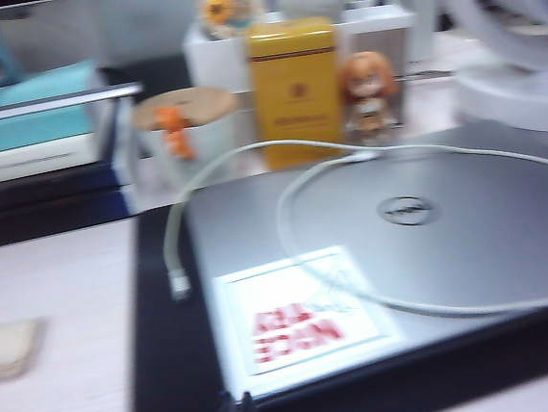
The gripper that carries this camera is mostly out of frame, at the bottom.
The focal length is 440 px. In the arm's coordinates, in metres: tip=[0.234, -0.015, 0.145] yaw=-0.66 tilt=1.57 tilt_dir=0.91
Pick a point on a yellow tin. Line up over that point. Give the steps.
Yellow tin: pixel (291, 53)
Going straight down, the gripper lands: below the picture
Gap right in the picture ≈ 0.011 m
Gap up in the picture ≈ 0.366 m
Picture right, in the arm's axes = (cos(yaw), sin(yaw)) = (cos(-0.66), sin(-0.66)) = (0.790, -0.613)
Picture up, in the arm's axes = (-sin(yaw), cos(yaw)) = (0.613, 0.790)
Move = gap right × picture right + gap up × picture up = 0.011 × (0.790, -0.613) + 0.366 × (0.613, 0.790) = (0.233, 0.282) m
Goal = tip + move = (0.234, -0.015) + (0.233, 0.282) = (0.467, 0.267) m
Distance to move = √(0.233² + 0.282²) = 0.366 m
Lined up to begin with (within 0.02 m)? 0.366 ≥ 0.02, so no
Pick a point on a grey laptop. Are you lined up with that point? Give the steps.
Grey laptop: pixel (456, 230)
Going straight down, the gripper lands: below the picture
Gap right in the picture ≈ 0.117 m
Gap up in the picture ≈ 0.207 m
Picture right, in the arm's axes = (cos(yaw), sin(yaw)) = (cos(-0.66), sin(-0.66)) = (0.790, -0.613)
Picture up, in the arm's axes = (-sin(yaw), cos(yaw)) = (0.613, 0.790)
Move = gap right × picture right + gap up × picture up = 0.117 × (0.790, -0.613) + 0.207 × (0.613, 0.790) = (0.219, 0.092) m
Goal = tip + move = (0.234, -0.015) + (0.219, 0.092) = (0.453, 0.077) m
Distance to move = √(0.219² + 0.092²) = 0.238 m
Lined up (within 0.02 m)? 0.238 ≥ 0.02, so no
